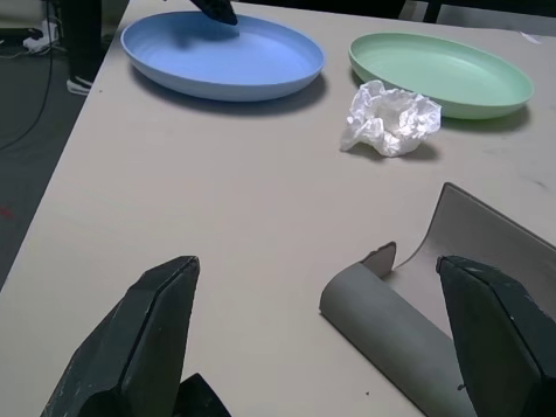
**Question:** need width of the tissue at (389, 119)
**Answer:** Best guess: 0.063 meters.

**Question:** Tell me the distance from the viewpoint to the tissue at (389, 119).
**Answer:** Estimated at 0.370 meters.

